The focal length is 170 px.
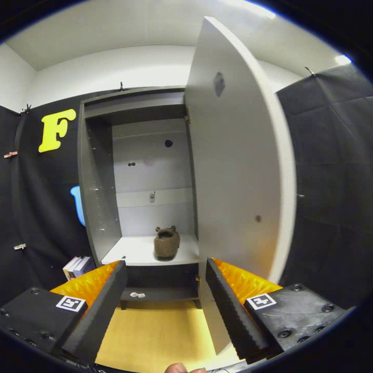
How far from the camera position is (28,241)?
59.6 cm

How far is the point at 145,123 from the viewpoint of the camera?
743mm

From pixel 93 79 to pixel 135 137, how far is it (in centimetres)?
68.5

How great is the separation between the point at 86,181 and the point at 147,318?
62.4 cm

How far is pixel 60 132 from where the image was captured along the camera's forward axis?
70.1 centimetres

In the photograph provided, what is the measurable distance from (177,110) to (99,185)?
411 millimetres

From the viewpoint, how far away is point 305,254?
0.756 meters

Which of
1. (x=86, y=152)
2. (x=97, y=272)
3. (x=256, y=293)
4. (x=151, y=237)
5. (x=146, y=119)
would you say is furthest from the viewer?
(x=151, y=237)

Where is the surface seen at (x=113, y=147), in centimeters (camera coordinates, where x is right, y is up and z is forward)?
(-34.0, 21.3, 72.9)

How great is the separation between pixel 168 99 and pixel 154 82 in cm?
67.3

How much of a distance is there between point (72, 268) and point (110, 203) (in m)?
0.355

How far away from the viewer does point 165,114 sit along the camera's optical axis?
1.912 ft

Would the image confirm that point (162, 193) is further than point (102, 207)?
Yes

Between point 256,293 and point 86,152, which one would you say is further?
point 86,152

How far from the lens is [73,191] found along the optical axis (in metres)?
0.713

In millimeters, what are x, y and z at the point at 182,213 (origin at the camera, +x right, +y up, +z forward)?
(-17, -140, 770)

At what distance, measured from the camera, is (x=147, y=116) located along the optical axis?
0.589m

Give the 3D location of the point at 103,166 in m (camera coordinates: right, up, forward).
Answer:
(-0.316, 0.092, 0.596)

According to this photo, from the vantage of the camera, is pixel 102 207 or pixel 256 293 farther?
pixel 102 207

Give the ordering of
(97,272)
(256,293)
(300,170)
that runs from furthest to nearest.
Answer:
(300,170)
(97,272)
(256,293)

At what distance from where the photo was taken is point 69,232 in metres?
0.713

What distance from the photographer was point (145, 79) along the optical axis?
889 mm

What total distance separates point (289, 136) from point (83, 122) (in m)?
1.091
